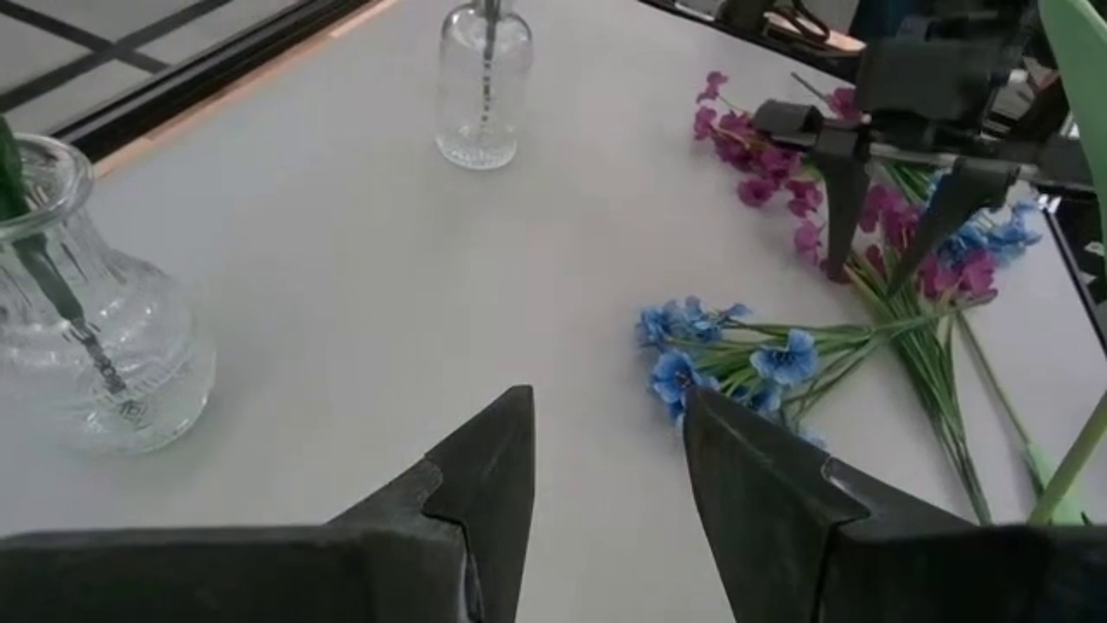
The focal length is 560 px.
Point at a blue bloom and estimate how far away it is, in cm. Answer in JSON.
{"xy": [786, 364], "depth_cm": 31.7}
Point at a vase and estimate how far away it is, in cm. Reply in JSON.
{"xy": [106, 343], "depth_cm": 20.1}
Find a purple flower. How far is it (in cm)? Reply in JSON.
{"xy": [716, 78], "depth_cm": 52.3}
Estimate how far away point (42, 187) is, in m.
0.170
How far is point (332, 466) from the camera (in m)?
0.276
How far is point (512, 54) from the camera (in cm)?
37.7
